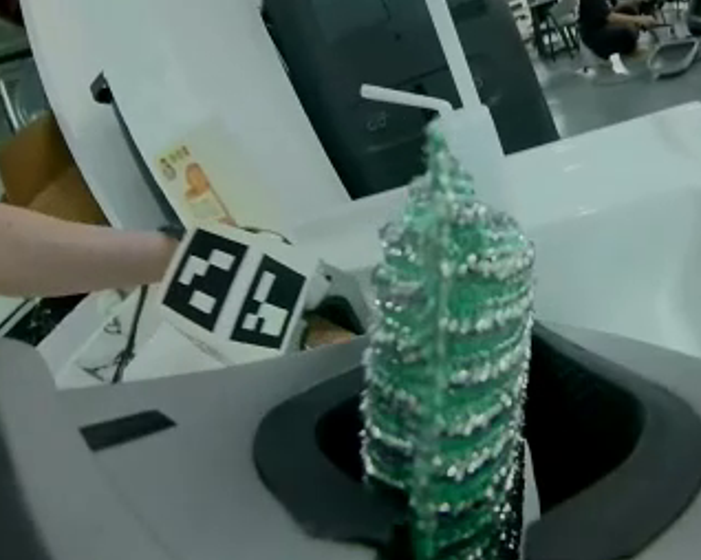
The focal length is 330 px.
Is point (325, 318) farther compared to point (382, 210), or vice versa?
point (382, 210)

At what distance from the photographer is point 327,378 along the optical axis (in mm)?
87

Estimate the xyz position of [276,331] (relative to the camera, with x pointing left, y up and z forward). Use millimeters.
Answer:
(44, -31, 218)

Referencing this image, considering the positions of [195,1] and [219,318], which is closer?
[219,318]

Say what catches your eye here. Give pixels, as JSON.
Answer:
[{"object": "green mesh scrubber", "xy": [450, 311]}]

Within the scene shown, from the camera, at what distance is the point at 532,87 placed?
1.918ft

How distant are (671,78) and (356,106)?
1.799m

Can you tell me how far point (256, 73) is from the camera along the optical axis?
58.1 cm

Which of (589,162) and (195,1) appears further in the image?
(195,1)

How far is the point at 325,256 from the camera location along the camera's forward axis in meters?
0.445

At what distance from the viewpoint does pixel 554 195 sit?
0.853ft

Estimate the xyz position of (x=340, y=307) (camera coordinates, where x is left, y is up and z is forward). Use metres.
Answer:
(0.009, -0.025, 0.335)

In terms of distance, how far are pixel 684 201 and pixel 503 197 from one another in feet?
0.540

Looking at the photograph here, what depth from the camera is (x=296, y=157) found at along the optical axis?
65.3 cm

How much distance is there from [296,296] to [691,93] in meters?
1.802

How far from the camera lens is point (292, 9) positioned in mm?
602

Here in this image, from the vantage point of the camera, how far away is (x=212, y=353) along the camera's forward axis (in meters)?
0.201

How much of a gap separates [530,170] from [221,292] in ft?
0.977
